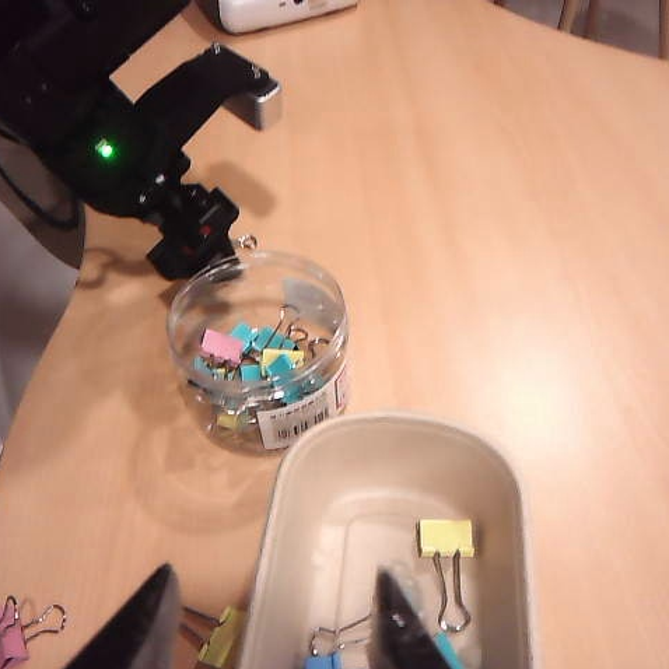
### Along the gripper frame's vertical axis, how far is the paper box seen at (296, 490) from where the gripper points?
5.3 in down

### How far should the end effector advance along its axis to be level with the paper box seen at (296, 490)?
5.9 in

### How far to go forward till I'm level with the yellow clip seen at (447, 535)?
5.9 in

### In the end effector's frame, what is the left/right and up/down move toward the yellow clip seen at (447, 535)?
2.5 in right, 6.4 in down

